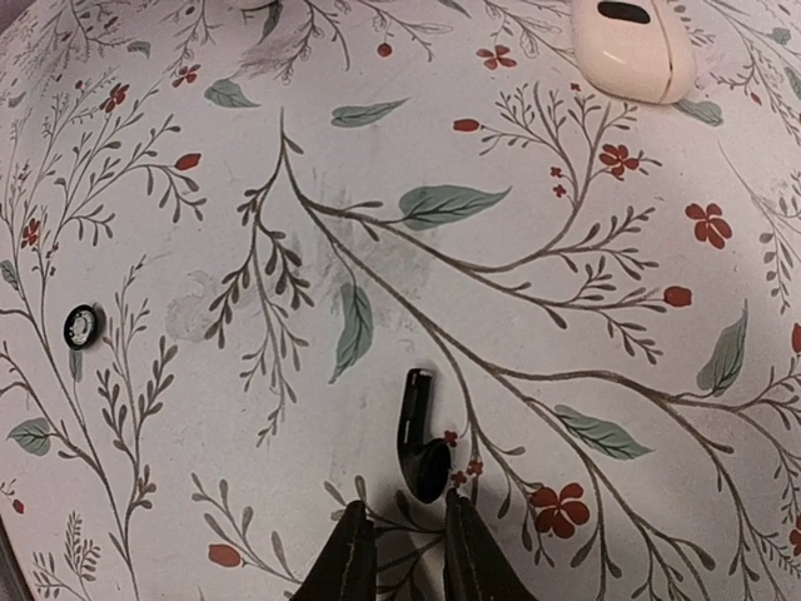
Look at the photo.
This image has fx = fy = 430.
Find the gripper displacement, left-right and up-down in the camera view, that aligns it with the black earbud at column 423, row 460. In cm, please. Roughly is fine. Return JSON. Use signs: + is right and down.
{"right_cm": 0, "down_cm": -1}
